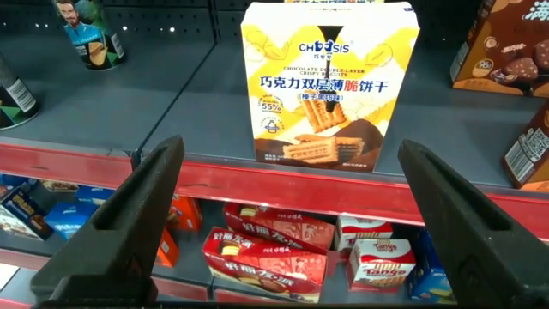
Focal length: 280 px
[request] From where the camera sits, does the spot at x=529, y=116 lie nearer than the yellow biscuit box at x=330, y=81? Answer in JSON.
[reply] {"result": false}
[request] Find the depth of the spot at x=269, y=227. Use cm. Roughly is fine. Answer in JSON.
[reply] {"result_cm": 55}
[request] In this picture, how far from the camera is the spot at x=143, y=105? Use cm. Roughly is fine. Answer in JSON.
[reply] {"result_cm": 37}
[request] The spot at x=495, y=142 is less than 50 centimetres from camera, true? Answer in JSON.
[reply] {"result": true}
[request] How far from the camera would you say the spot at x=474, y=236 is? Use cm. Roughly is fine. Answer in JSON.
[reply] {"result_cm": 7}
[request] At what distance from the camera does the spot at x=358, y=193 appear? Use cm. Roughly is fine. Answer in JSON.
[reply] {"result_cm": 26}
